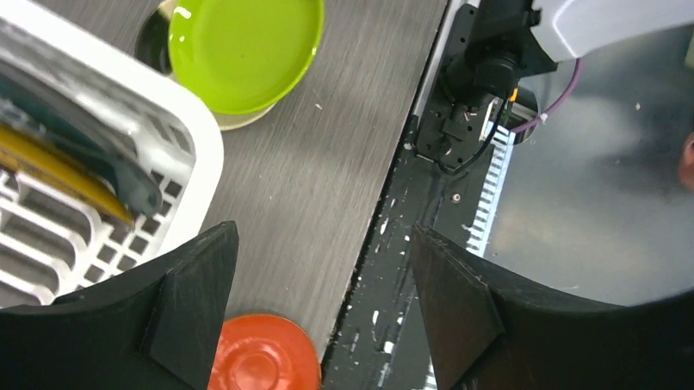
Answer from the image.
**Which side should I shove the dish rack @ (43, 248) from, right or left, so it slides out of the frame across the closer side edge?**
right

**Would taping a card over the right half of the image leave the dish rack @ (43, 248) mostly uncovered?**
yes

